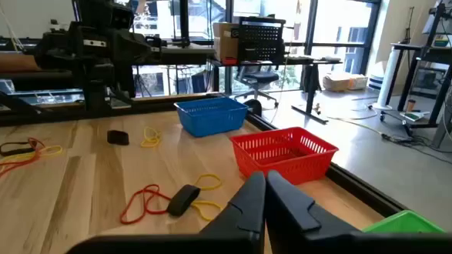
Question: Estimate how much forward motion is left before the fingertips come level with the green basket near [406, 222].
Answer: ~11.8 centimeters

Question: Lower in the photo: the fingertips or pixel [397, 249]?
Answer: Pixel [397, 249]

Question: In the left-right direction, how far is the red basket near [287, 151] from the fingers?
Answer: Right by 7.6 centimeters

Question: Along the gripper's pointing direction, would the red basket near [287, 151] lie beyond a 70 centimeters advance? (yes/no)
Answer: No

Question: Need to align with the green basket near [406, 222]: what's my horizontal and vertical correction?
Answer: Right by 16.2 centimeters, down by 11.8 centimeters

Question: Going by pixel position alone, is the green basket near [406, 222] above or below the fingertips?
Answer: Below

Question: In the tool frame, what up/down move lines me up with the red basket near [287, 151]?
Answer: Down by 14.1 centimeters

